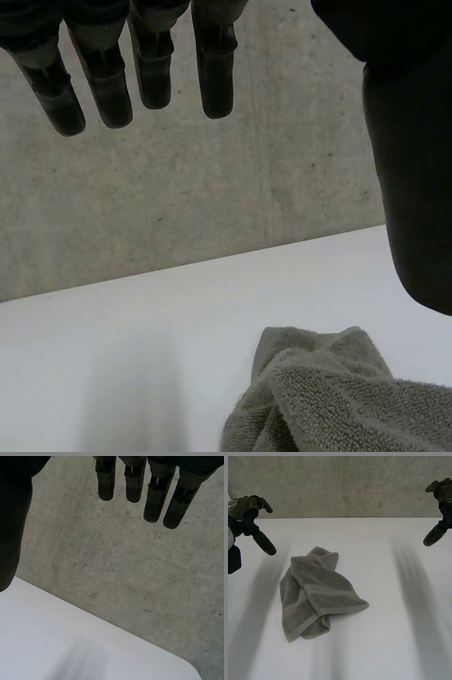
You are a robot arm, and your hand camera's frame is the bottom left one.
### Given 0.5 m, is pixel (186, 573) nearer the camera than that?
No

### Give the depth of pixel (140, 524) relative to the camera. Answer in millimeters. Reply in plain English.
Relative to the camera, pixel (140, 524) sits at a depth of 652 mm.

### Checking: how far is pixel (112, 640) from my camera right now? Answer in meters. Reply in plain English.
From the viewpoint of this photo, pixel (112, 640) is 0.614 m away.

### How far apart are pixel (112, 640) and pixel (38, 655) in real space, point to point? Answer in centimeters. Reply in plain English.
A string stretched from pixel (112, 640) to pixel (38, 655) would measure 26.8 cm.

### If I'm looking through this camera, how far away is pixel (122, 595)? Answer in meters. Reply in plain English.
Measured from the camera, pixel (122, 595) is 0.695 m away.

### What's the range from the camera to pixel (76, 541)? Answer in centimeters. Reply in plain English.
The distance from the camera to pixel (76, 541) is 68.6 cm.

